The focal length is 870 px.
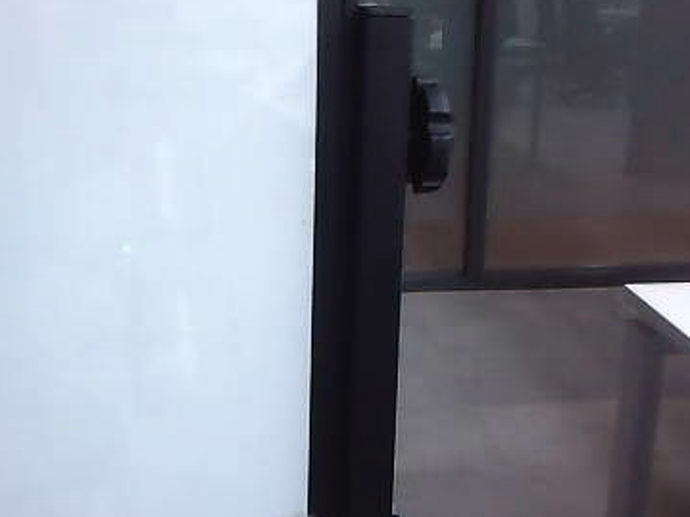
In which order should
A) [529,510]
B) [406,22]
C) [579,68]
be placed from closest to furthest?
[406,22], [529,510], [579,68]

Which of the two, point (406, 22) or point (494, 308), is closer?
point (406, 22)

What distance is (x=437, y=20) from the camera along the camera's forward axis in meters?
2.783

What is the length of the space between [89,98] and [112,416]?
0.143 metres

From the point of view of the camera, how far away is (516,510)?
1990 millimetres

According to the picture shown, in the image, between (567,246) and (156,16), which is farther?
(567,246)

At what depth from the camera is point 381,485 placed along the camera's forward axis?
0.405m

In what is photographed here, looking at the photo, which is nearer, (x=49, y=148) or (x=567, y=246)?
(x=49, y=148)

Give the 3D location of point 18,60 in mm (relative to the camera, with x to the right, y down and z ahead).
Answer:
(-131, -79, 341)

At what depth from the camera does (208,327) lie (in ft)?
1.280

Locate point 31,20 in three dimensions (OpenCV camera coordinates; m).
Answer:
(-0.124, -0.095, 0.338)

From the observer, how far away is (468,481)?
208.8 cm

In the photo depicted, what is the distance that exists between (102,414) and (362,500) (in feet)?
0.409

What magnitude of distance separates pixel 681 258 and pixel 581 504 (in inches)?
58.45

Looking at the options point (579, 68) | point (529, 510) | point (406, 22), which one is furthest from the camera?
point (579, 68)

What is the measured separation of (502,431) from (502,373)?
330 mm

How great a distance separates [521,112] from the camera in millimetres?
2960

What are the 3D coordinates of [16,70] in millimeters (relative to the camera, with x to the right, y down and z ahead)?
(-132, -76, 342)

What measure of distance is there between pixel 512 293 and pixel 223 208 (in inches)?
114.15

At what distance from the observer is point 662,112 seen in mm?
3050

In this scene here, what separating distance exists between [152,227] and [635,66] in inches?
113.58

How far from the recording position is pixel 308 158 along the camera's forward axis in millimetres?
377

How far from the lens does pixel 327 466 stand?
0.414m
